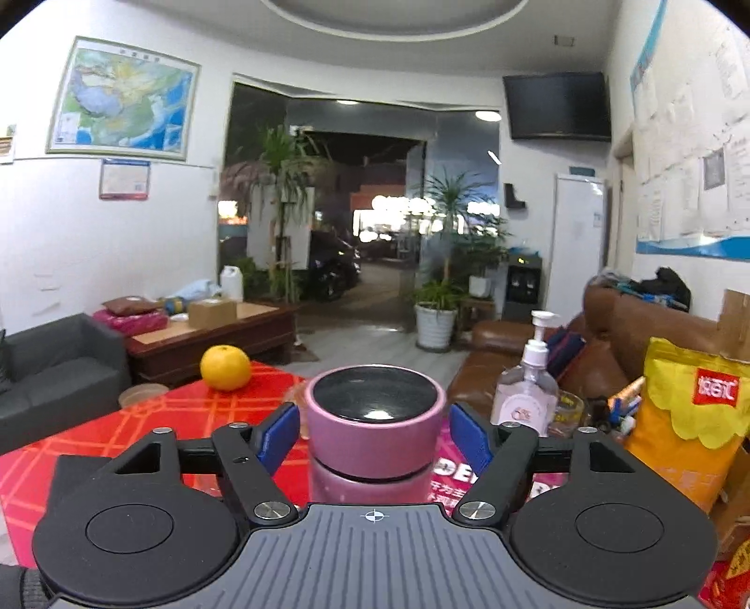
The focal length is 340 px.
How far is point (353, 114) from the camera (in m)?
3.742
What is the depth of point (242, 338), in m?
2.254
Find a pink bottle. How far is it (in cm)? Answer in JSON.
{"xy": [373, 436], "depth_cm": 9.9}
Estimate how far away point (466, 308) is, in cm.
352.9
